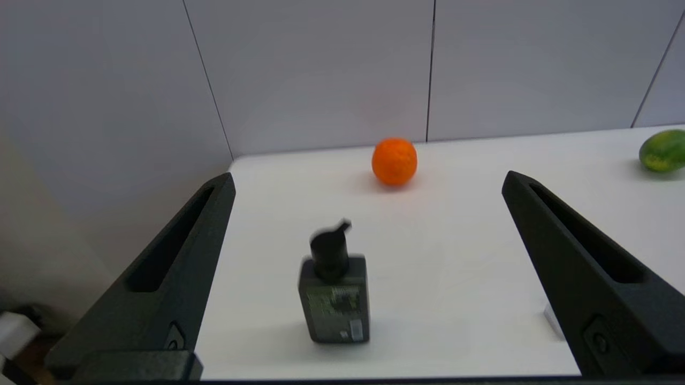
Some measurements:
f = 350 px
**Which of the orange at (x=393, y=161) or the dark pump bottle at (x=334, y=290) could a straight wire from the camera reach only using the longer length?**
the orange

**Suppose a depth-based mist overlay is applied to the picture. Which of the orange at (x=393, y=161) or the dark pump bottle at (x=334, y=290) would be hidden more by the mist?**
the orange

